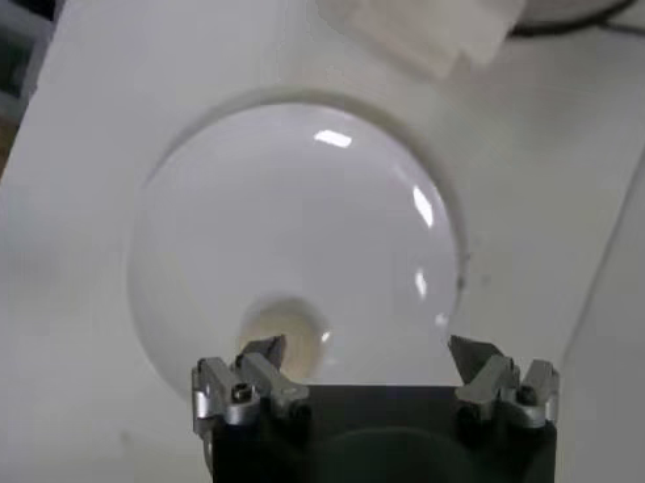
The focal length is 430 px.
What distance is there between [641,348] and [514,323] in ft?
0.387

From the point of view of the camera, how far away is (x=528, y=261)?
0.454 m

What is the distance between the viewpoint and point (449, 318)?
444 mm

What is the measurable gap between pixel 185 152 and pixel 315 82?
143 millimetres

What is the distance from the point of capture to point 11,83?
0.936 m

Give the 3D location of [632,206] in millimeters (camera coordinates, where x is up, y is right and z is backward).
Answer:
(39, 345, -455)

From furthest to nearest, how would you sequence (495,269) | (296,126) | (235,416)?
(495,269) > (296,126) > (235,416)

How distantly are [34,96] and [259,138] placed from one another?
207mm

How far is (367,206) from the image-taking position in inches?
16.79

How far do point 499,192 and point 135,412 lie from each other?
433 mm

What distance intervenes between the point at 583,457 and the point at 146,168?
51.7 cm

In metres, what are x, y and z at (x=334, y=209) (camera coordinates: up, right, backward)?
(0.032, 0.012, -0.426)

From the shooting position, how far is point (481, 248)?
17.67 inches

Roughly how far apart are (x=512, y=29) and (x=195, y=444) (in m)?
0.536

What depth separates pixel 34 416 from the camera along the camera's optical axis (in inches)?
16.79

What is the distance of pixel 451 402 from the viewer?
15.0 centimetres

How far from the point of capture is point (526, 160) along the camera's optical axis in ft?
1.460

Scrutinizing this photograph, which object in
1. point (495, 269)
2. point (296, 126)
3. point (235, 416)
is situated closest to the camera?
point (235, 416)

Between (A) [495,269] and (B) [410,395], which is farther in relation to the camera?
(A) [495,269]

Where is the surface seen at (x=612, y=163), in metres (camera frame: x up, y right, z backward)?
(0.086, 0.320, -0.452)

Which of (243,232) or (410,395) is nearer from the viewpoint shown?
(410,395)

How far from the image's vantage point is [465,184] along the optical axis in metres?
0.443

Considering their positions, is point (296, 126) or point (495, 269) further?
point (495, 269)
